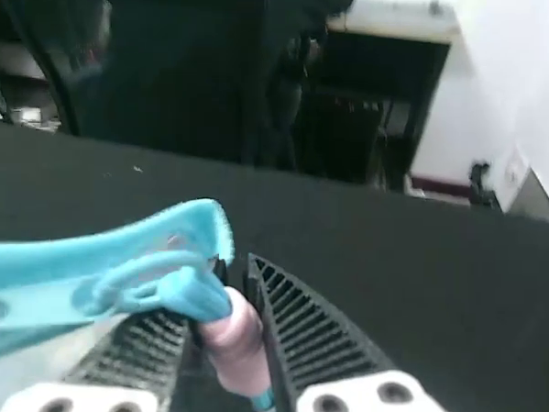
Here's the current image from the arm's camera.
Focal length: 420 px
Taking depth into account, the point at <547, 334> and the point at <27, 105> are 1879 millimeters apart.
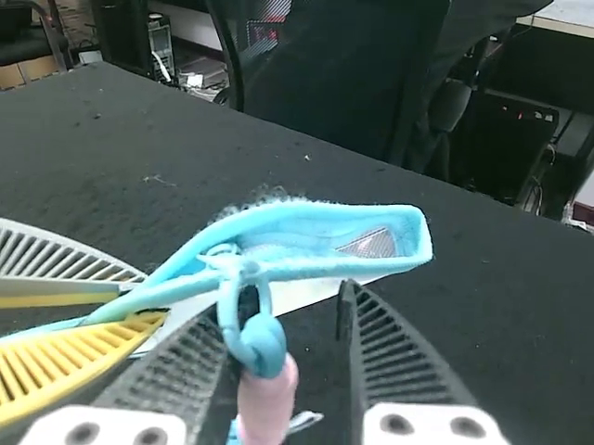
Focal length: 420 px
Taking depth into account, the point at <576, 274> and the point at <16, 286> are 399 millimeters apart.
